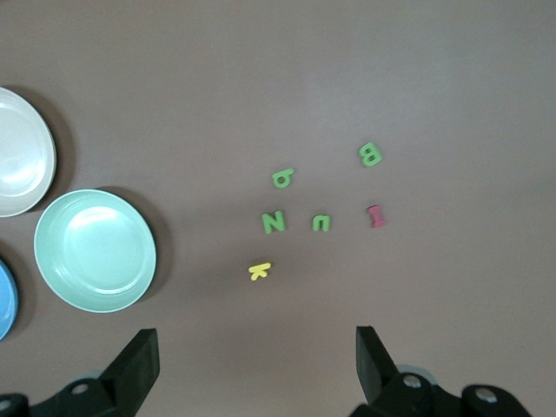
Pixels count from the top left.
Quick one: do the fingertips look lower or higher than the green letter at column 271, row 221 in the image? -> lower
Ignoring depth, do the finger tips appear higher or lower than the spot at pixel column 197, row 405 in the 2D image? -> higher
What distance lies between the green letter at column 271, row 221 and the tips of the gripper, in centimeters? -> 34.8 cm
